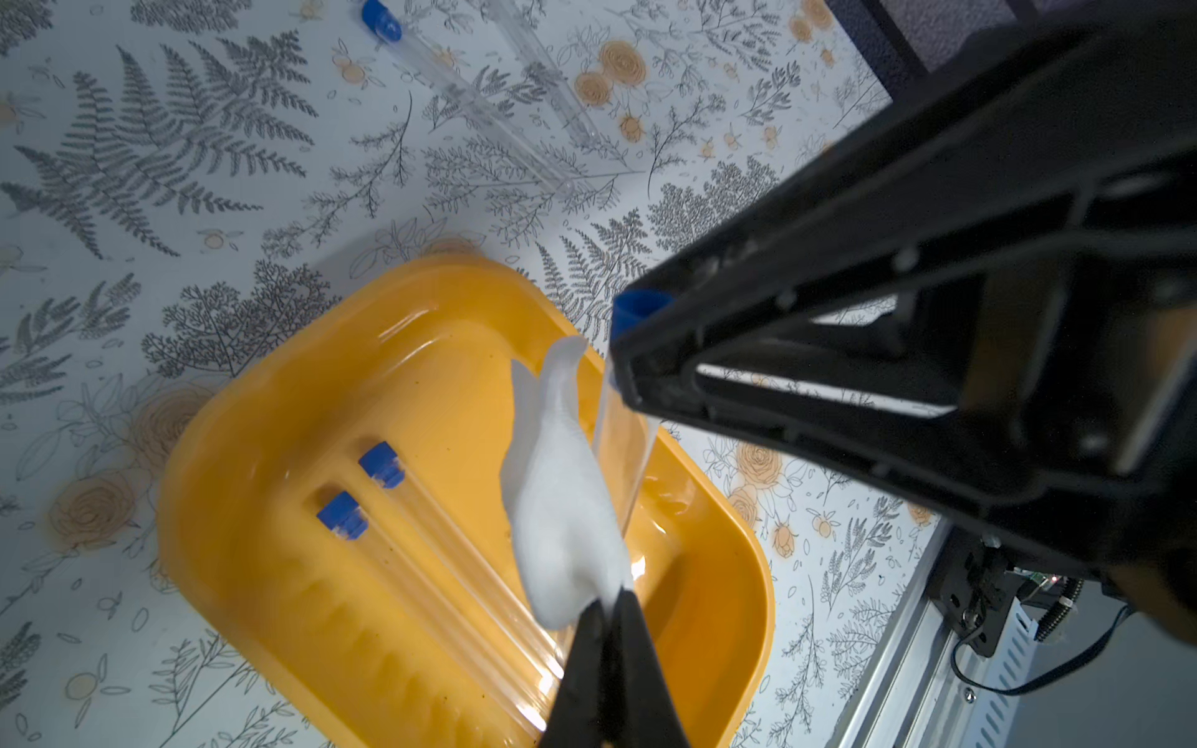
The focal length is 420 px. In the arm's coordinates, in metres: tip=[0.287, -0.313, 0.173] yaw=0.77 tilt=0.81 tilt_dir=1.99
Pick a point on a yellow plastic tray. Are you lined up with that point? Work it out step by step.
Yellow plastic tray: pixel (396, 369)
Going straight down, the gripper lands at: (513, 546)
Gap right in the image: about -0.067 m
Gap up in the image: about 0.086 m
Image right, in the arm's axes = (cos(yaw), sin(yaw)) = (cos(0.77), sin(0.77)) = (0.718, 0.696)
Image up, in the arm's axes = (-sin(yaw), cos(yaw)) = (-0.696, 0.718)
Move = gap right * image right + gap up * image up = -0.067 * (0.718, 0.696) + 0.086 * (-0.696, 0.718) = (-0.108, 0.015) m
Goal = tip + move = (0.287, -0.313) + (-0.108, 0.015) = (0.179, -0.298) m
Distance to move = sqrt((-0.108)^2 + 0.015^2) = 0.109 m
Lined up (within 0.02 m)? 0.109 >= 0.02, so no
